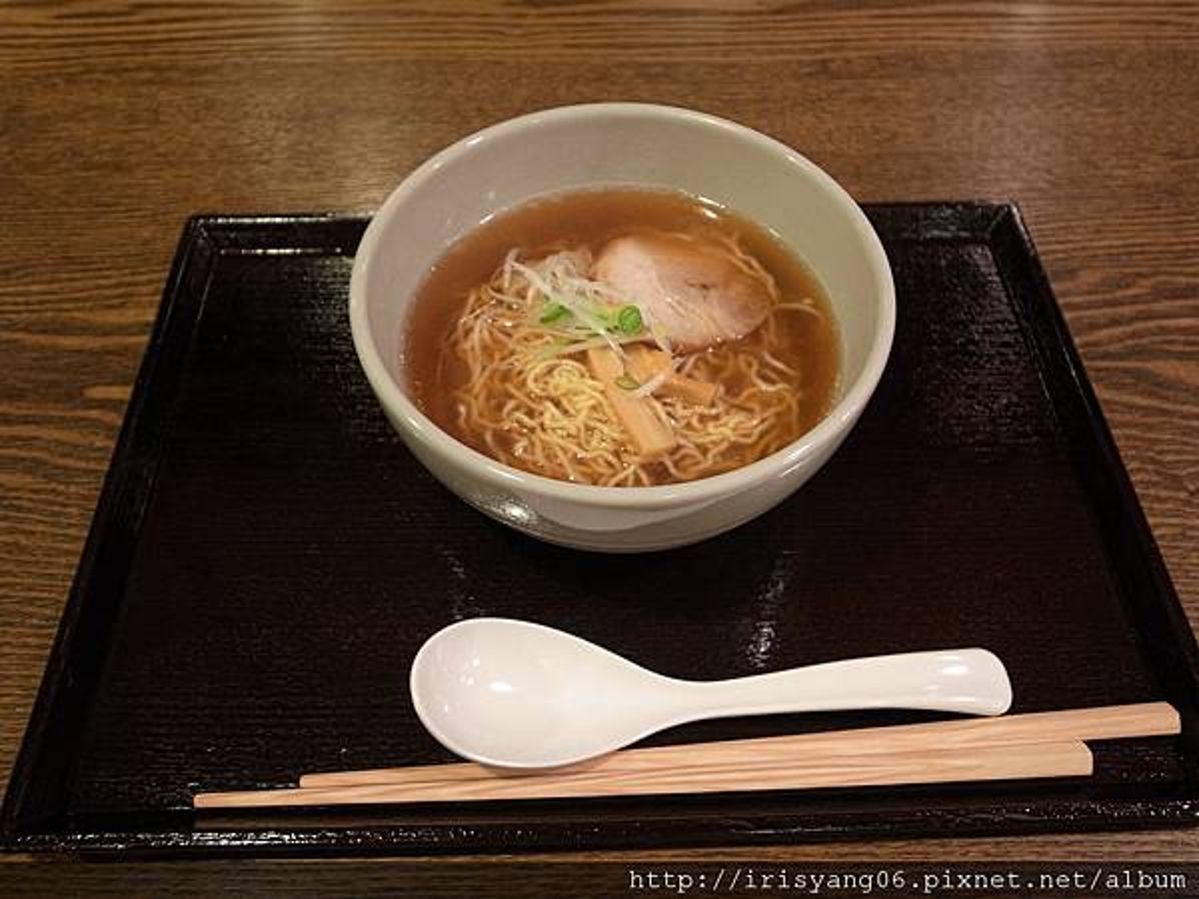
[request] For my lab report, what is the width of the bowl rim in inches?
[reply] approximately 5.6 inches
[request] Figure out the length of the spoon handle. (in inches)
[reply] approximately 3.5 inches
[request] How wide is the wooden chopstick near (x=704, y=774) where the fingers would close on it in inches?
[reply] approximately 0.4 inches
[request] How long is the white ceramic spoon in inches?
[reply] approximately 6.3 inches
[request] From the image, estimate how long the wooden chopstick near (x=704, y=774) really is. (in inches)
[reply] approximately 9.2 inches
